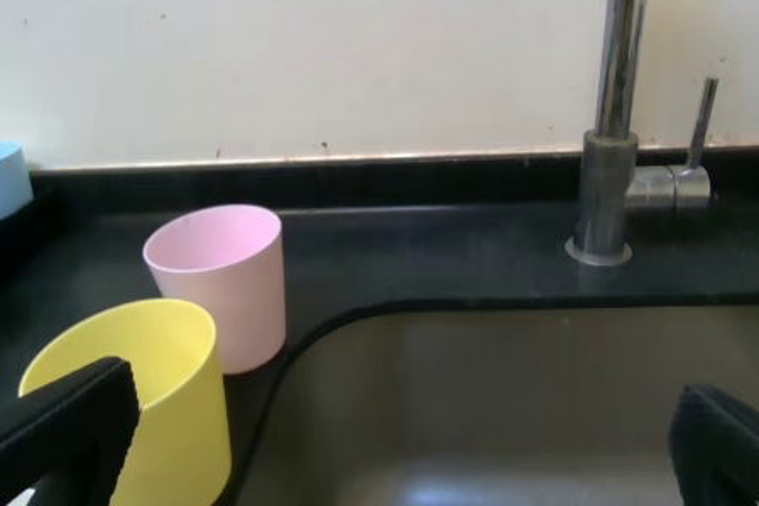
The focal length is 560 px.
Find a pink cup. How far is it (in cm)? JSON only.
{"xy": [223, 246], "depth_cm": 34.7}
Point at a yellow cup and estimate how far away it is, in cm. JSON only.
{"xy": [156, 330], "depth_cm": 26.2}
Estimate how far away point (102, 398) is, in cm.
8.7
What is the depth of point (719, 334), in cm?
37.6
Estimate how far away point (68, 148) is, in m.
0.515
